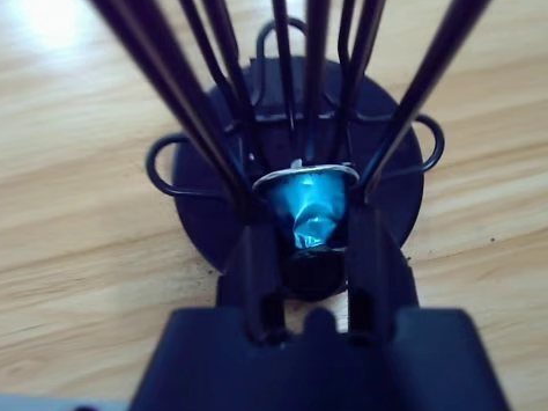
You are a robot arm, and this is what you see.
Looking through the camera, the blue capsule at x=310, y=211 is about 104 millimeters away.
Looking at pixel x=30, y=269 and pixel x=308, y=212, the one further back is pixel x=30, y=269.
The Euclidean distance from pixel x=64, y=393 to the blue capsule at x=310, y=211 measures 132 millimeters.
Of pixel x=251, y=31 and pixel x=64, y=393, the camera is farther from pixel x=251, y=31.
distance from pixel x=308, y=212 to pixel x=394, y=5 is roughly 139 millimeters
